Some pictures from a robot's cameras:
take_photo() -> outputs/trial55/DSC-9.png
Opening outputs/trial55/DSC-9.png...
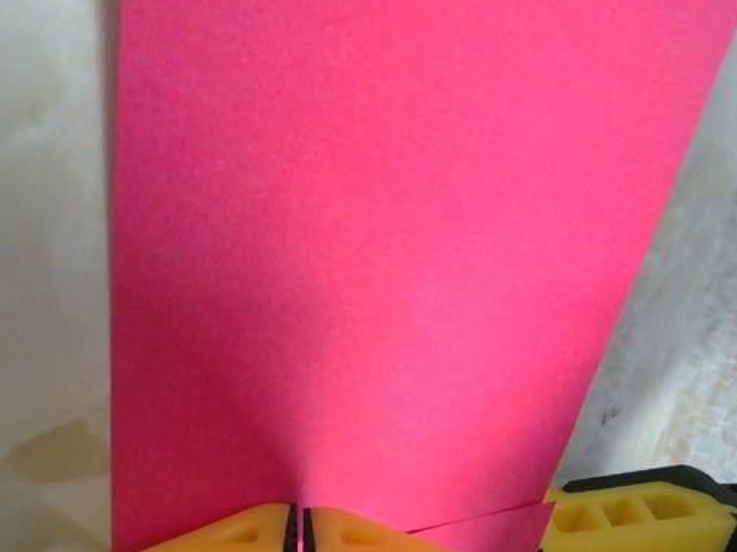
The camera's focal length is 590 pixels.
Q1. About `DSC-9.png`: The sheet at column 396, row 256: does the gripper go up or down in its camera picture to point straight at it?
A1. Direction: up.

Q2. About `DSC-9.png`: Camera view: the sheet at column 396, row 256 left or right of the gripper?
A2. Going by the photo, right.

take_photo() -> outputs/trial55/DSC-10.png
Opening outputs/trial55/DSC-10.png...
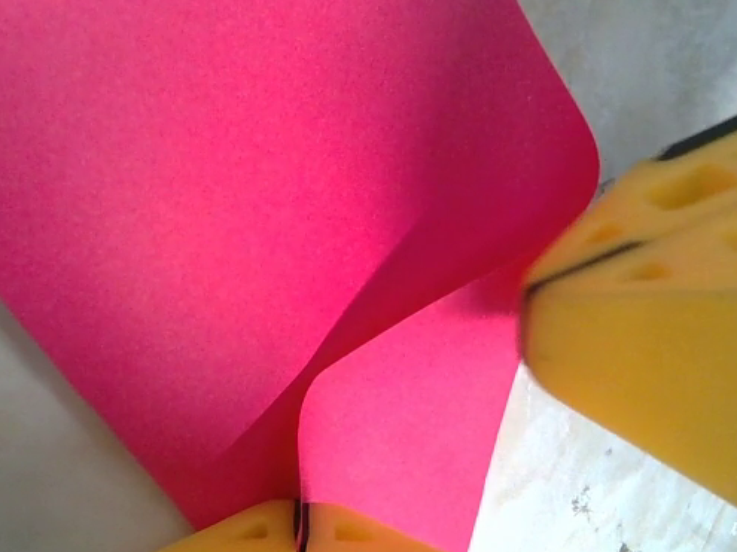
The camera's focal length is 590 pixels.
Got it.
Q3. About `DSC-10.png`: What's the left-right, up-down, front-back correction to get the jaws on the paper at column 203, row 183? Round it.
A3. The paper at column 203, row 183 is 1 centimeter left, 5 centimeters up and 1 centimeter forward.

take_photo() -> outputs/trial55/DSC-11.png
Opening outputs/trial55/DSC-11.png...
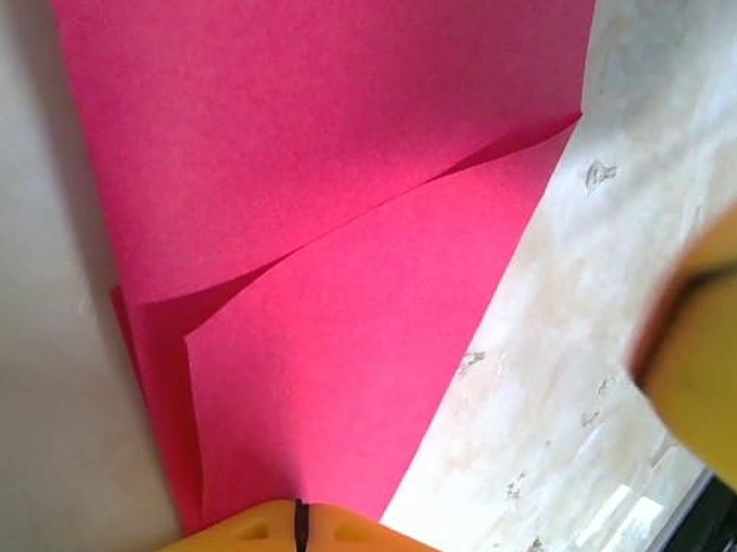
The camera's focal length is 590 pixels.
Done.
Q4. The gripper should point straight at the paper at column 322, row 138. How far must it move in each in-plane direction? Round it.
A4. Correction is 0 centimeters right and 6 centimeters up.

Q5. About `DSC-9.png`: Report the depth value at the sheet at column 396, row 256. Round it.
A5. It's roughly 9 centimeters from the lens.

